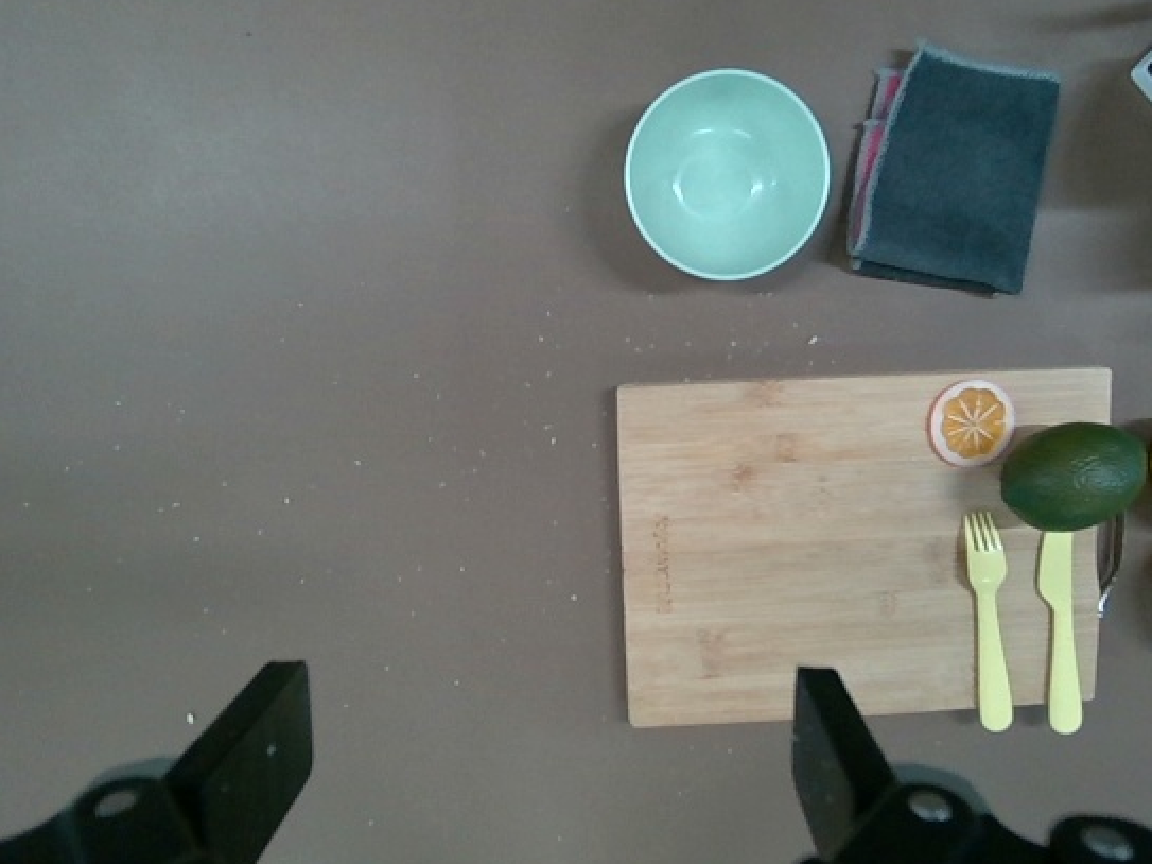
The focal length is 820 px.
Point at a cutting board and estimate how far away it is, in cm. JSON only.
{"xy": [790, 510], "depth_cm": 54.5}
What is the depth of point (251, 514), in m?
0.553
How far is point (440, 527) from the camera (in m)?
0.557
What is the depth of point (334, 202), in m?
0.526
